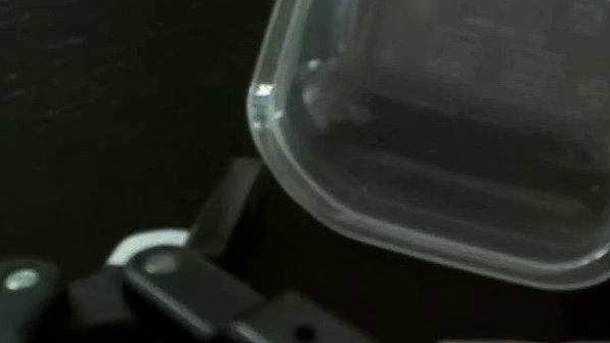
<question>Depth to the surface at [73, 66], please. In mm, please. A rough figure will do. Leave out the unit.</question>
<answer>171</answer>
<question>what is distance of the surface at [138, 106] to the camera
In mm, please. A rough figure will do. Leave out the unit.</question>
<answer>169</answer>
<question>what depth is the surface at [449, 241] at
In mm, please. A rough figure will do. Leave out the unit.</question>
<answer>153</answer>
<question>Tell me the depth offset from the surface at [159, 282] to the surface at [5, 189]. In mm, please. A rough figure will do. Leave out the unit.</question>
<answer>48</answer>
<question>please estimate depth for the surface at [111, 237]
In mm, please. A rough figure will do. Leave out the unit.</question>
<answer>159</answer>
